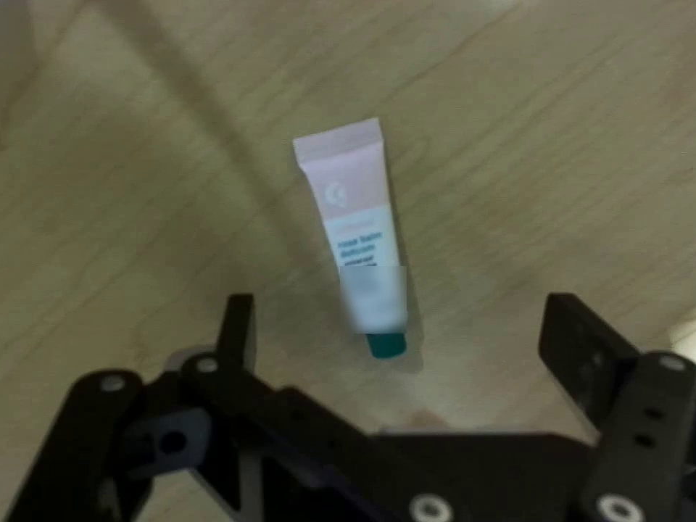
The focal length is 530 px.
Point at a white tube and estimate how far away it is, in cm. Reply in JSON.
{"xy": [350, 196], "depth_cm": 15.0}
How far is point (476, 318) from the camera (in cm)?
17.3
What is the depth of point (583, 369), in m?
0.138
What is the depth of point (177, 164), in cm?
15.0
